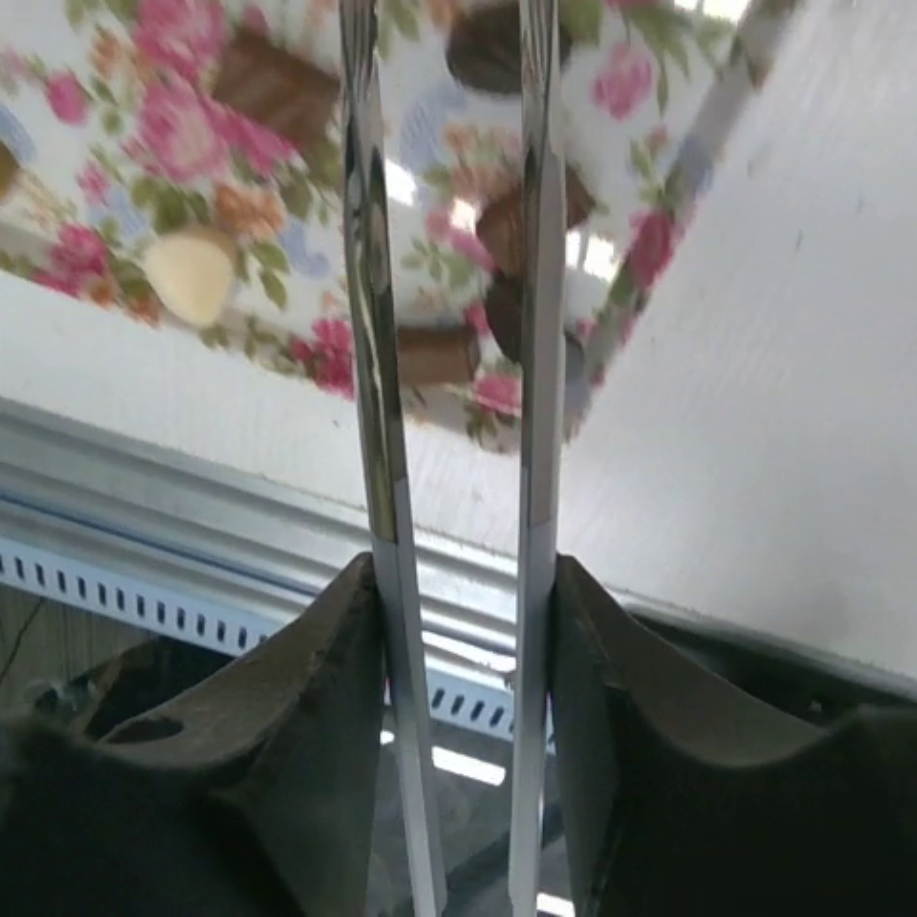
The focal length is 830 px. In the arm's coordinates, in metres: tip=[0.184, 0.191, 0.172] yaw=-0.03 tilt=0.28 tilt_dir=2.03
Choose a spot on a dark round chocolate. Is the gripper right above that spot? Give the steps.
Dark round chocolate: pixel (490, 75)
Spot straight below the gripper: (538, 241)
Error right in the image ≈ -0.016 m
Error up in the image ≈ 0.053 m
Image right, in the arm's axes = (cos(yaw), sin(yaw)) = (cos(-0.03), sin(-0.03)) = (1.000, -0.030)
Image up, in the arm's axes = (-sin(yaw), cos(yaw)) = (0.030, 1.000)
Move = error right × image right + error up × image up = -0.016 × (1.000, -0.030) + 0.053 × (0.030, 1.000) = (-0.014, 0.053) m
Goal = tip + move = (0.184, 0.191) + (-0.014, 0.053) = (0.170, 0.244) m
Length of the move = √((-0.014)² + 0.053²) = 0.055 m
Lined up (within 0.02 m)? 0.055 ≥ 0.02, so no
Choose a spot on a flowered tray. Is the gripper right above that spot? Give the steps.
Flowered tray: pixel (146, 161)
Spot straight below the gripper: (538, 241)
Error right in the image ≈ -0.133 m
Error up in the image ≈ 0.023 m
Image right, in the arm's axes = (cos(yaw), sin(yaw)) = (cos(-0.03), sin(-0.03)) = (1.000, -0.030)
Image up, in the arm's axes = (-sin(yaw), cos(yaw)) = (0.030, 1.000)
Move = error right × image right + error up × image up = -0.133 × (1.000, -0.030) + 0.023 × (0.030, 1.000) = (-0.132, 0.027) m
Goal = tip + move = (0.184, 0.191) + (-0.132, 0.027) = (0.052, 0.218) m
Length of the move = √((-0.132)² + 0.027²) = 0.135 m
Lined up (within 0.02 m)? 0.135 ≥ 0.02, so no
